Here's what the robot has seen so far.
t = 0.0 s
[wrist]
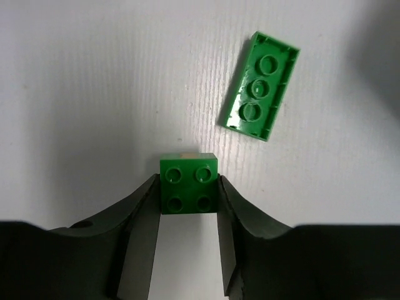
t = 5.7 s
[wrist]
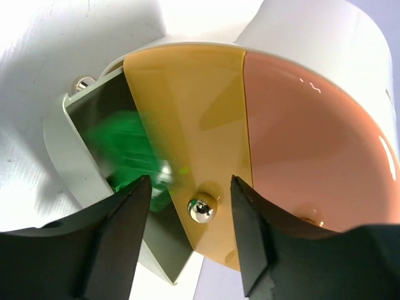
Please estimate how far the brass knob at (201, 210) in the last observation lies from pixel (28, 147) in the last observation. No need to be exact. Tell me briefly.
I'd say 15 centimetres.
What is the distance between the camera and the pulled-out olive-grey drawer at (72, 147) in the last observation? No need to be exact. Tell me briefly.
Somewhere near 15 centimetres.
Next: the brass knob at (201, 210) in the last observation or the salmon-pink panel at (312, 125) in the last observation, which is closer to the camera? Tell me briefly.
The salmon-pink panel is closer to the camera.
